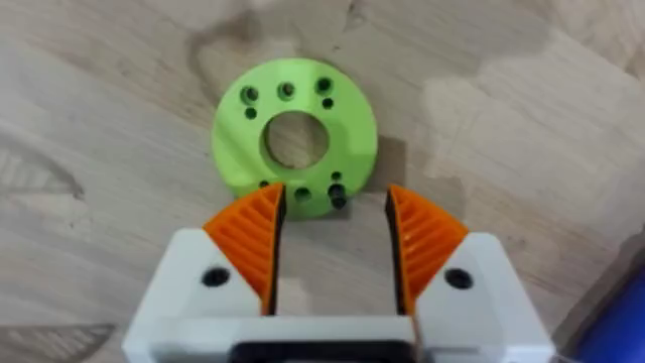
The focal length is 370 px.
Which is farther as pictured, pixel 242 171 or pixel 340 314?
pixel 340 314

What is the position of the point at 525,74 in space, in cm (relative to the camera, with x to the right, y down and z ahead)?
(11.1, -5.7, 20.6)

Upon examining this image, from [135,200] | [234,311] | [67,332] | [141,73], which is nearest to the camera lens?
[234,311]

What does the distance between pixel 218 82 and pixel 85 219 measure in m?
0.116

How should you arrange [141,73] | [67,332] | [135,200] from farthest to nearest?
[67,332]
[135,200]
[141,73]

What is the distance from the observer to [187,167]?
0.697ft

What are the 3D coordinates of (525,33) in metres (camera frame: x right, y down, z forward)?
(0.107, -0.077, 0.199)

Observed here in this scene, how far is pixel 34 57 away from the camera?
0.189m

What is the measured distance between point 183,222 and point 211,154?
0.047 meters

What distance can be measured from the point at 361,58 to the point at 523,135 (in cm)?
10.7

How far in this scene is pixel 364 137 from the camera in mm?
194

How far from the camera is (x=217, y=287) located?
133mm

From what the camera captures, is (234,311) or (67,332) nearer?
(234,311)

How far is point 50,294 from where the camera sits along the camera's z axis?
0.771 ft

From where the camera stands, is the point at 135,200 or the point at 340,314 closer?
the point at 135,200

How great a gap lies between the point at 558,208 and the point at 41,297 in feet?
1.102

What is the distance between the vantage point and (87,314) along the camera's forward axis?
0.242 m

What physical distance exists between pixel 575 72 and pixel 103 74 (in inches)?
10.16

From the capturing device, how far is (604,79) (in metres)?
0.209

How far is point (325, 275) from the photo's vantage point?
24.4 cm

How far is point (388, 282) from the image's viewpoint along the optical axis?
24.8 cm

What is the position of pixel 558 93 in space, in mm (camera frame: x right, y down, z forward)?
(133, -48, 211)

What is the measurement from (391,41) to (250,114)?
0.084m
